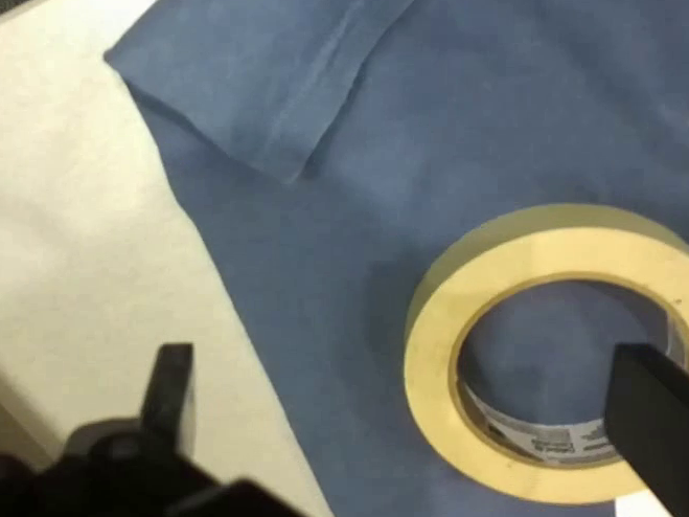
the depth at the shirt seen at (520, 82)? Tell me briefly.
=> Measured from the camera, the shirt seen at (520, 82) is 259 millimetres away.
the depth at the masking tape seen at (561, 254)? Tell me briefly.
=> Measured from the camera, the masking tape seen at (561, 254) is 265 millimetres away.
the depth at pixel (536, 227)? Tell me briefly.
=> Measured from the camera, pixel (536, 227) is 266 millimetres away.
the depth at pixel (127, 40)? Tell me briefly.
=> Measured from the camera, pixel (127, 40) is 228 millimetres away.
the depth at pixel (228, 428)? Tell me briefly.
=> Measured from the camera, pixel (228, 428) is 333 millimetres away.
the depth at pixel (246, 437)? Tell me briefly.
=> Measured from the camera, pixel (246, 437) is 334 millimetres away.
